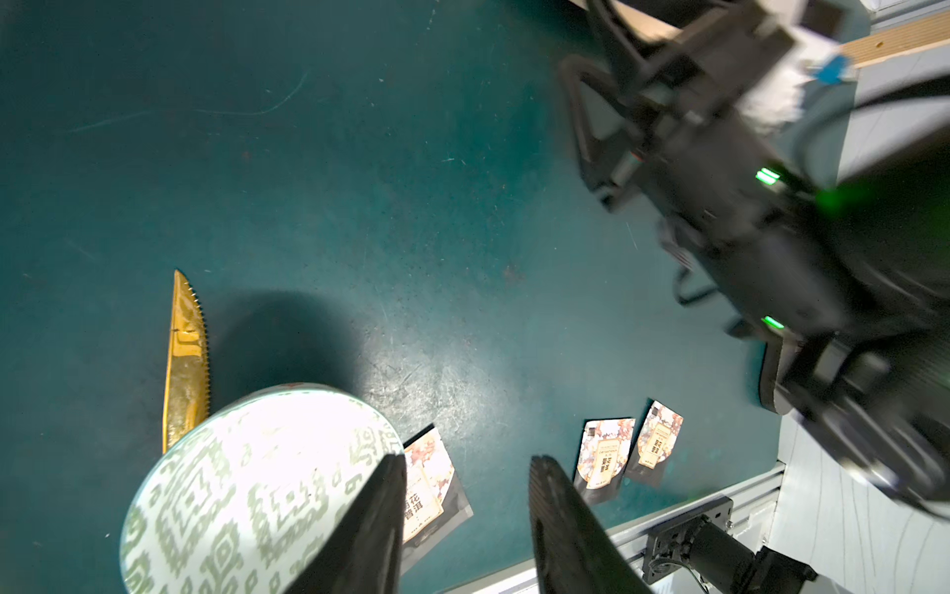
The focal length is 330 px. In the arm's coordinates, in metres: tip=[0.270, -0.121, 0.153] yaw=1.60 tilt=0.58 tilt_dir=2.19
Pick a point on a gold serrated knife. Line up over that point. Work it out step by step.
Gold serrated knife: pixel (186, 376)
Going straight down, the gripper lands at: (365, 337)
Gap right in the image ≈ -0.094 m
Gap up in the image ≈ -0.006 m
Image right, in the arm's axes = (cos(yaw), sin(yaw)) = (cos(1.60), sin(1.60)) = (-0.029, 1.000)
Image up, in the arm's axes = (-sin(yaw), cos(yaw)) = (-1.000, -0.029)
Move = gap right × image right + gap up × image up = -0.094 × (-0.029, 1.000) + (-0.006) × (-1.000, -0.029) = (0.009, -0.094) m
Target = tip + move = (0.270, -0.121) + (0.009, -0.094) = (0.279, -0.215) m
Distance to move = √(0.009² + (-0.094)²) = 0.094 m
Already lined up (within 0.02 m)? 0.094 ≥ 0.02, so no
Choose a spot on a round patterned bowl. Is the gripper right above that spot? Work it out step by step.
Round patterned bowl: pixel (239, 506)
Going straight down, the gripper lands at: (365, 337)
Gap right in the image ≈ -0.076 m
Gap up in the image ≈ -0.077 m
Image right, in the arm's axes = (cos(yaw), sin(yaw)) = (cos(1.60), sin(1.60)) = (-0.029, 1.000)
Image up, in the arm's axes = (-sin(yaw), cos(yaw)) = (-1.000, -0.029)
Move = gap right × image right + gap up × image up = -0.076 × (-0.029, 1.000) + (-0.077) × (-1.000, -0.029) = (0.079, -0.074) m
Target = tip + move = (0.270, -0.121) + (0.079, -0.074) = (0.349, -0.195) m
Distance to move = √(0.079² + (-0.074)²) = 0.108 m
Lined up (within 0.02 m)? 0.108 ≥ 0.02, so no
